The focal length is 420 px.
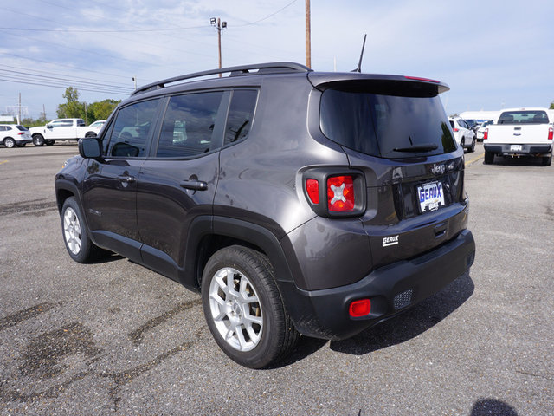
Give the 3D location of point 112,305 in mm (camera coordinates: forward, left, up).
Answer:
(3564, 1382, -821)

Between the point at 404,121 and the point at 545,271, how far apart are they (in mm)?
2754

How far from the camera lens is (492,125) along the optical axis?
1391cm

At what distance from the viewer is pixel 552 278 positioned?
4.02m

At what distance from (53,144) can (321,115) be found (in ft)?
124

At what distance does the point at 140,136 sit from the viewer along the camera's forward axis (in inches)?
140

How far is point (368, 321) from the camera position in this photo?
2289mm

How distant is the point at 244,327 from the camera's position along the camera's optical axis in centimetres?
266

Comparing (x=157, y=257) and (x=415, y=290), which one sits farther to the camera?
(x=157, y=257)

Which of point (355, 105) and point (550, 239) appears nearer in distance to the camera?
point (355, 105)

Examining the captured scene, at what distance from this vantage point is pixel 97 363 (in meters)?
2.71

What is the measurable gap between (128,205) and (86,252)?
1345 millimetres

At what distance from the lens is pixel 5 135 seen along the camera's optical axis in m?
31.0

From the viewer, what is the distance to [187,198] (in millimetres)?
2846

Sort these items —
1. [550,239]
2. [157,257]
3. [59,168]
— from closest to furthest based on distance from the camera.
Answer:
[157,257] < [550,239] < [59,168]

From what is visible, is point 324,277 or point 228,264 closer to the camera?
point 324,277

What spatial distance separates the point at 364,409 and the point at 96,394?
1.50 meters

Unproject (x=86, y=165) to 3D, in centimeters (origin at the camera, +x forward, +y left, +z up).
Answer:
(424, 191, 43)

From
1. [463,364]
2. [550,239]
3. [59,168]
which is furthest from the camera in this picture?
[59,168]

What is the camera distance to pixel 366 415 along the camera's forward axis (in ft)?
7.23

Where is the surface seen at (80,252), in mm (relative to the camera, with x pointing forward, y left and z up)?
(4570, 2128, -482)

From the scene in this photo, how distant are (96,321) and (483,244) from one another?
4350 millimetres

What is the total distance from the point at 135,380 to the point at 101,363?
328mm
